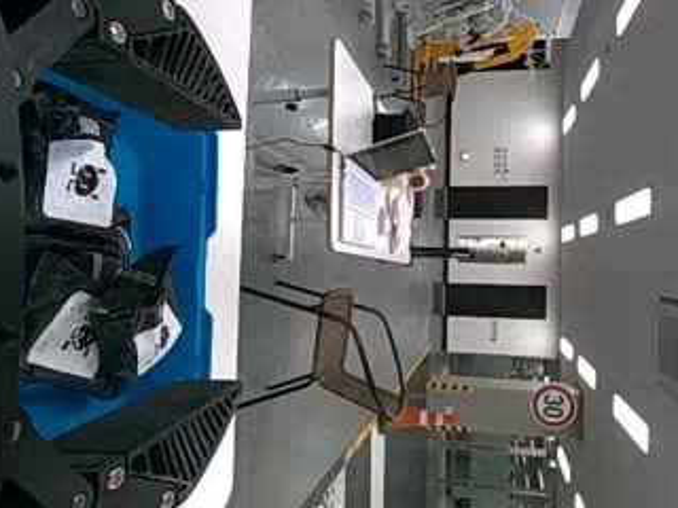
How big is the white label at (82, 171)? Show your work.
Physical size ≈ 6.4 cm
Endpoints: (76, 221), (86, 141)
Apparent size = √((86 − 76)² + (221 − 141)²) = 81 px
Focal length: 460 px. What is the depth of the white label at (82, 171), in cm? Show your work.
Depth = focal length × physical size ÷ apparent size = 460 × 6.4 ÷ 81 = 36.3 cm
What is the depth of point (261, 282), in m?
2.312
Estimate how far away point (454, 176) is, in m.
8.920
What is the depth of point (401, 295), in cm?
624.8
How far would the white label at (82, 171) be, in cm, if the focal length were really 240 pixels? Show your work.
Depth = focal length × physical size ÷ apparent size = 240 × 6.4 ÷ 81 = 19.0 cm
